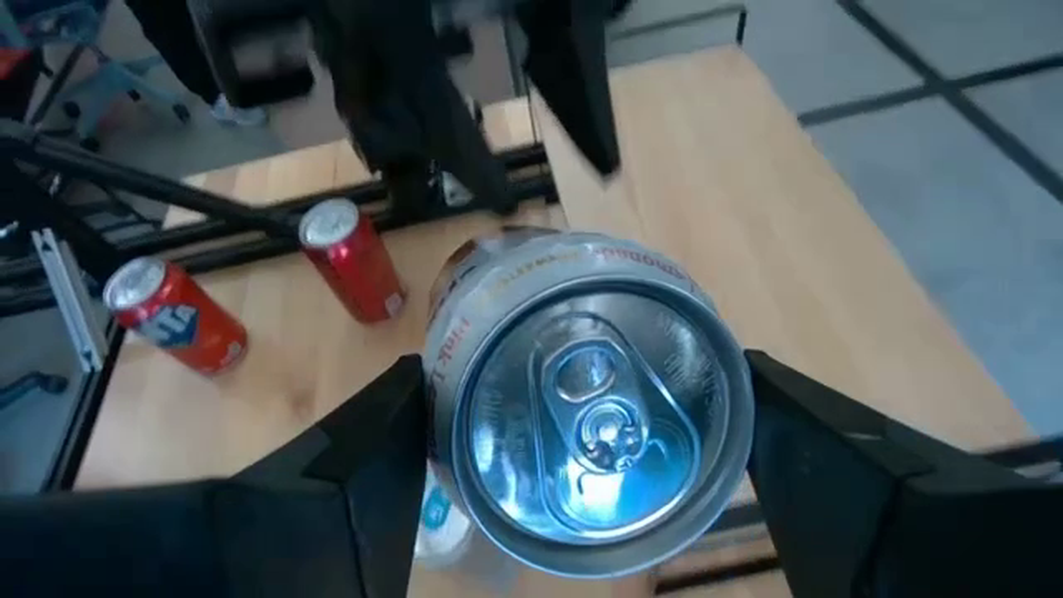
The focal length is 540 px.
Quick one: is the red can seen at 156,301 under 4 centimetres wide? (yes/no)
No.
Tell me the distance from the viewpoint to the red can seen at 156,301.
About 0.457 metres.
